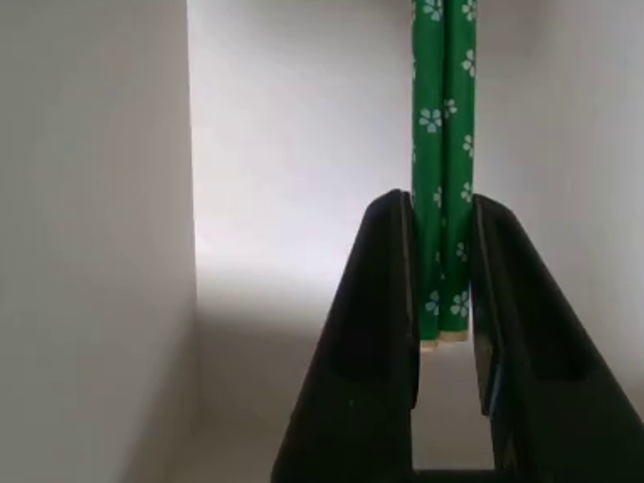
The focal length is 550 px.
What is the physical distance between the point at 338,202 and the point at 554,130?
3.40 inches

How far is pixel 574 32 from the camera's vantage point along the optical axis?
172mm

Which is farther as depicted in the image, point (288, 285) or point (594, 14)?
point (288, 285)

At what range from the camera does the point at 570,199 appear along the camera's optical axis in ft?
0.646

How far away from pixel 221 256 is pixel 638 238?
0.169 m

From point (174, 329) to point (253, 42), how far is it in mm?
117

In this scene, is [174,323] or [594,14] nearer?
[594,14]

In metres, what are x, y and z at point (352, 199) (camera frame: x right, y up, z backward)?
(0.013, 0.017, -0.218)

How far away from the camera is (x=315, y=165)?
216 mm

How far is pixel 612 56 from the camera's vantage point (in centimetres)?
17.2

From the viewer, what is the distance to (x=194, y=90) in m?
0.208

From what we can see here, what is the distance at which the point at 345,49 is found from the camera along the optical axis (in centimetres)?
19.3

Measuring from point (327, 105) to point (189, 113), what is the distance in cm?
5.2

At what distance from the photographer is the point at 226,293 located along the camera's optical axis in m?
0.249

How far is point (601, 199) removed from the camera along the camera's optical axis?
7.65 inches

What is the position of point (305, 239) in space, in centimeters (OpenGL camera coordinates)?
(-0.6, 0.1, -23.0)
